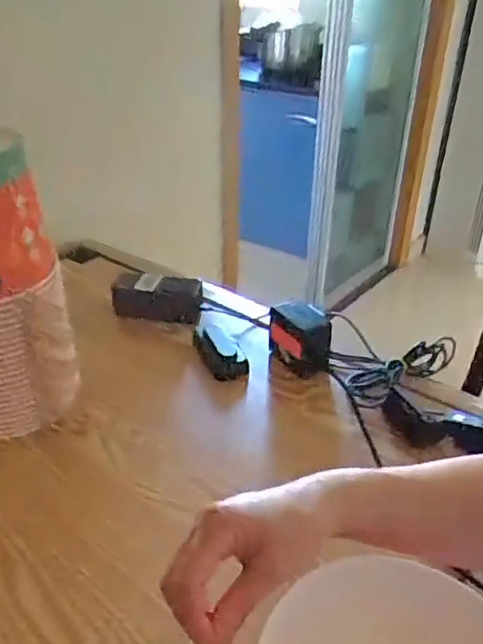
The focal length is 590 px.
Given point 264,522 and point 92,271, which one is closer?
point 264,522

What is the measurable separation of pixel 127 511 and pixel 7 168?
34.0 centimetres

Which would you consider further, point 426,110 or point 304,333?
point 426,110

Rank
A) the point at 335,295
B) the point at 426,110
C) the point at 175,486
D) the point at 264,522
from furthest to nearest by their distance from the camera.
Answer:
the point at 335,295
the point at 426,110
the point at 175,486
the point at 264,522

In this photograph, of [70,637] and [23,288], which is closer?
[70,637]

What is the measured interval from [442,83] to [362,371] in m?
1.606

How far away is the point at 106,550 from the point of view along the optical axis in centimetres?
52.8

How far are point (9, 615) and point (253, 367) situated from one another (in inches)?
15.71

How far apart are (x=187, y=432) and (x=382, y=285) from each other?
85.25 inches

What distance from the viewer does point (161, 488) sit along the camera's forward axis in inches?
23.45

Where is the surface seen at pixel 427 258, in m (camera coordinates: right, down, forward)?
(0.814, -0.272, 2.654)

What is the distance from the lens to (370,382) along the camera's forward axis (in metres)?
0.733

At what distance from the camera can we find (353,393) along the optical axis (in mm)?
721

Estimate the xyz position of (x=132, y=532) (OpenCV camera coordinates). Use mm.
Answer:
(-103, 200, 547)

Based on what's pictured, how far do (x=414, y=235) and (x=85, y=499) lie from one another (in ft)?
7.309

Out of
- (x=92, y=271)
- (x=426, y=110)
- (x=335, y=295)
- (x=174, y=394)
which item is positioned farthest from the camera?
(x=335, y=295)

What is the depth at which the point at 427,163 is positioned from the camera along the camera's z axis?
2.312 m

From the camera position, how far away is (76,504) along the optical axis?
0.573m

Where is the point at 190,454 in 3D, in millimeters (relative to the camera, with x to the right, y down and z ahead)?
(-56, 145, 637)

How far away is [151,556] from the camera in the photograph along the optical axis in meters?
0.521

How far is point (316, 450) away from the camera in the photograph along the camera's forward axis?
0.650 meters

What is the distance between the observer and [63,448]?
0.639 m

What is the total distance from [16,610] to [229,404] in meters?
0.323
